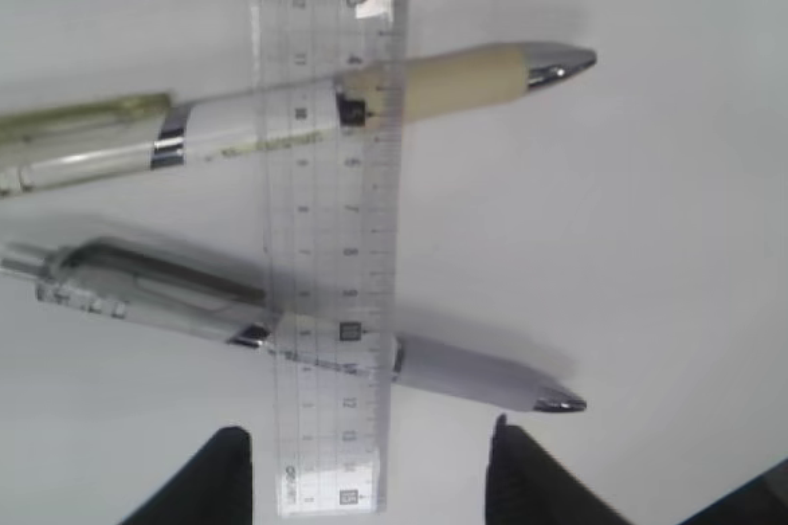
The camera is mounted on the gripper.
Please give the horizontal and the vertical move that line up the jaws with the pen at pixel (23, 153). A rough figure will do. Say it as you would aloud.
left: seventy millimetres and up: fifty-two millimetres
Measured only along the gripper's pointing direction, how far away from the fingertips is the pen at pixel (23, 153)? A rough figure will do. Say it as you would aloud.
thirty-four millimetres
